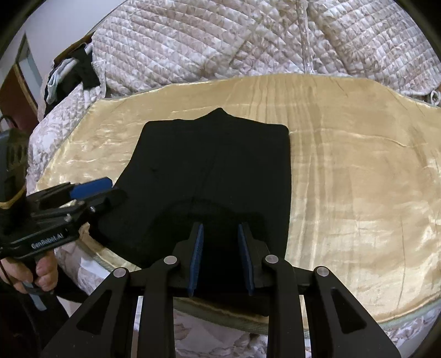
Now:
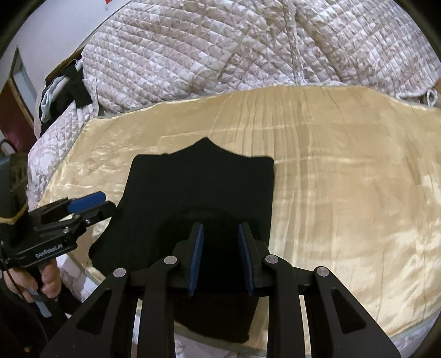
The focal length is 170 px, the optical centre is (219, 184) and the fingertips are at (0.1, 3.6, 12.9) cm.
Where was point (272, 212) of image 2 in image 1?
[291, 175]
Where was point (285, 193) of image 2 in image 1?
[302, 158]
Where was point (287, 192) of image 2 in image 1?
[303, 158]
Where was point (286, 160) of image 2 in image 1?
[300, 131]
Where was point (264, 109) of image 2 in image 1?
[276, 90]
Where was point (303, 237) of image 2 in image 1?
[324, 196]
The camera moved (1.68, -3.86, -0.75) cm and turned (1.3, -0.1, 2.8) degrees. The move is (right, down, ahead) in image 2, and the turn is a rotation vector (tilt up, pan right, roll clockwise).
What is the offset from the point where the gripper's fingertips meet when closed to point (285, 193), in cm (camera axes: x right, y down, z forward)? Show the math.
Match in image 1: (302, 158)
Lens distortion: too large to triangulate
Depth ≈ 17.5 cm
Right of the camera ≈ 7.2 cm
Down from the camera ≈ 0.9 cm
Offset = (right, down, depth) - fingertips = (7.2, 0.9, 17.5) - (0.1, 3.6, 12.9) = (7.1, -2.7, 4.6) cm
Between the fingers? no
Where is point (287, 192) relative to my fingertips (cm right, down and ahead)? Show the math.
Match in image 1: (303, 158)
Lens distortion: too large to triangulate
Depth ≈ 17.4 cm
Right of the camera ≈ 7.3 cm
Down from the camera ≈ 0.9 cm
Offset = (right, down, depth) - fingertips = (7.3, 0.9, 17.4) - (0.1, 3.6, 12.9) = (7.2, -2.7, 4.5) cm
Between the fingers? no
